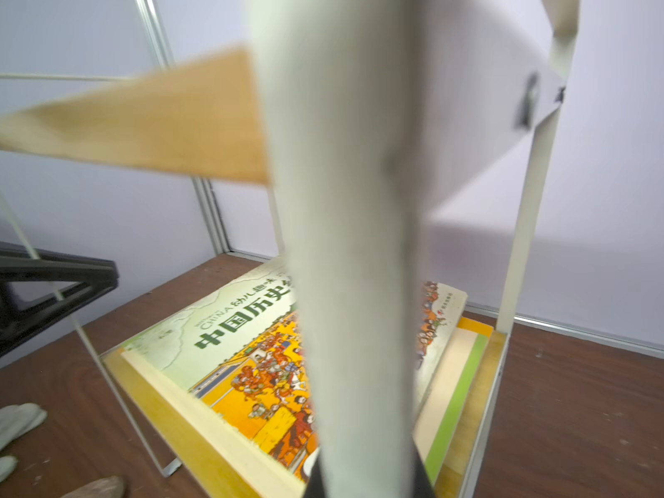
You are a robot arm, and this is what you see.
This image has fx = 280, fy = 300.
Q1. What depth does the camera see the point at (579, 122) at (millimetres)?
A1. 350 millimetres or so.

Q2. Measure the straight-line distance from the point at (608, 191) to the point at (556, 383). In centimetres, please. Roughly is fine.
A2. Straight line: 26 centimetres.

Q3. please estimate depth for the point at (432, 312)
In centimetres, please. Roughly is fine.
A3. It's 27 centimetres away.

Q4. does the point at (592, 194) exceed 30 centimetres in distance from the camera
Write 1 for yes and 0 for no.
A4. 1

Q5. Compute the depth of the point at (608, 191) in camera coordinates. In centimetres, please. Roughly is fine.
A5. 36 centimetres from the camera.

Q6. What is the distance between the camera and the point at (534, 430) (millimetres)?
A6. The point at (534, 430) sits about 323 millimetres away.

